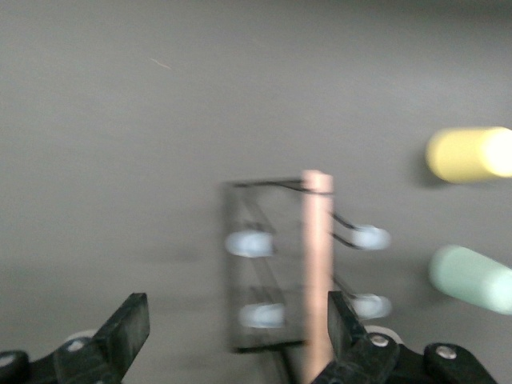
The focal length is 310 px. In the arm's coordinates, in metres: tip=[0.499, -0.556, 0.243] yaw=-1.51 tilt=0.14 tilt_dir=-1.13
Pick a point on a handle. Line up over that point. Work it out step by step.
Handle: pixel (317, 264)
Where the gripper would land: (227, 236)
Error right in the picture ≈ 0.070 m
Error up in the picture ≈ 0.000 m
Picture right, in the arm's axes = (cos(yaw), sin(yaw)) = (cos(-1.51), sin(-1.51)) = (0.061, -0.998)
Picture up, in the arm's axes = (-sin(yaw), cos(yaw)) = (0.998, 0.061)
Move = error right * picture right + error up * picture up = 0.070 * (0.061, -0.998) + 0.000 * (0.998, 0.061) = (0.004, -0.070) m
Target = tip + move = (0.499, -0.556) + (0.004, -0.070) = (0.503, -0.626) m
Length of the move = sqrt(0.004^2 + (-0.070)^2) = 0.070 m
Already lined up (within 0.02 m)? 0.070 >= 0.02, so no
